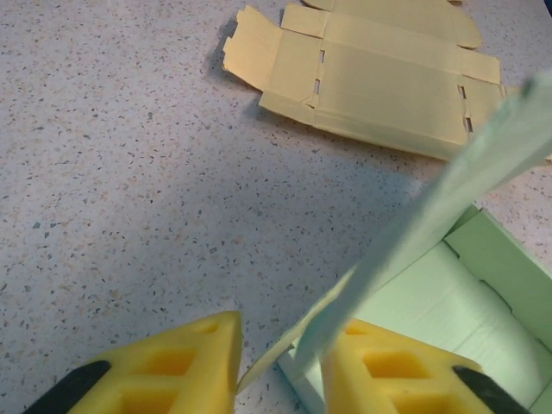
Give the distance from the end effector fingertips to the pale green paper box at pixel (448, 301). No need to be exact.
0.17 m

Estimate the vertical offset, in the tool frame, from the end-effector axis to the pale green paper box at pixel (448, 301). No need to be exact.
down: 0.08 m

